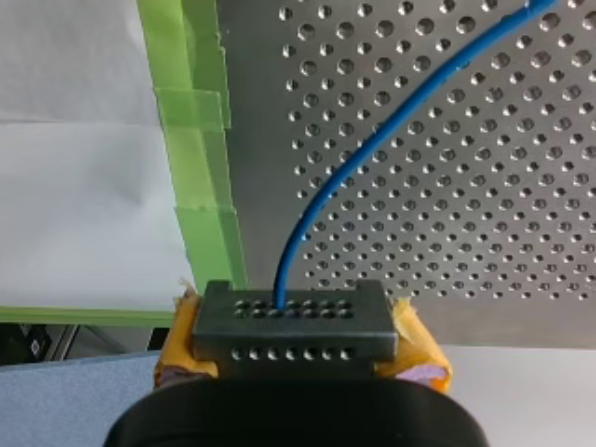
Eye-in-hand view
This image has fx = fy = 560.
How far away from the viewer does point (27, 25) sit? 31.4 centimetres
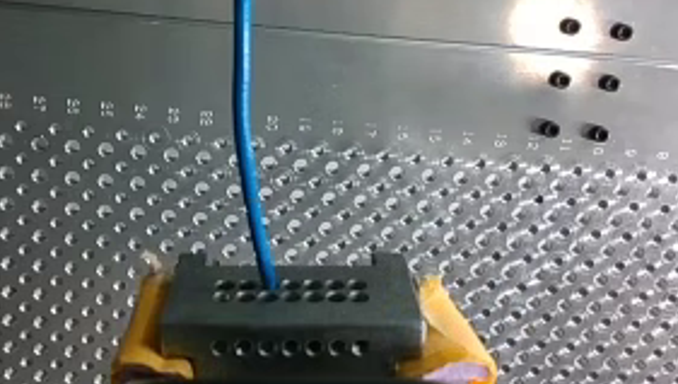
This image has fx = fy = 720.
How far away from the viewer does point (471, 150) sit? 45.4 centimetres
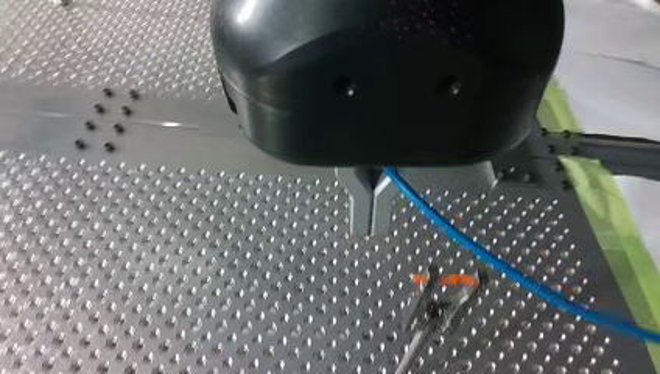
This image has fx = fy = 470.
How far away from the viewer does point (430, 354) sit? 38.8 centimetres
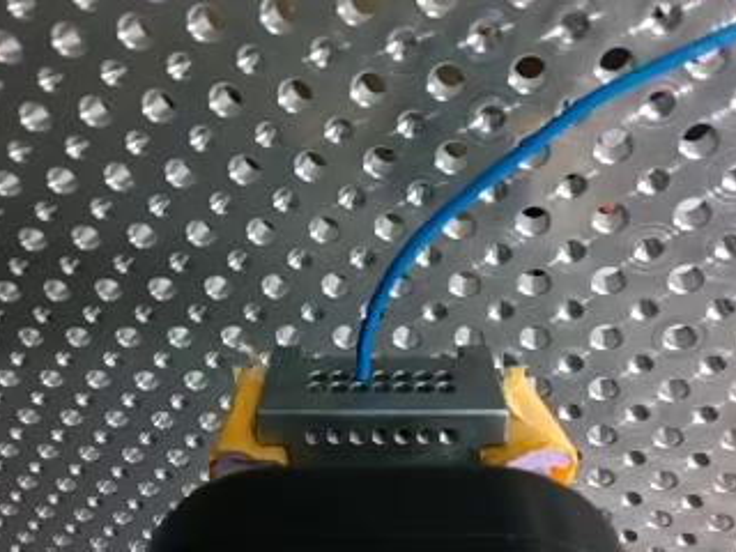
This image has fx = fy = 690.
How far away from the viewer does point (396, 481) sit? 8.1 centimetres
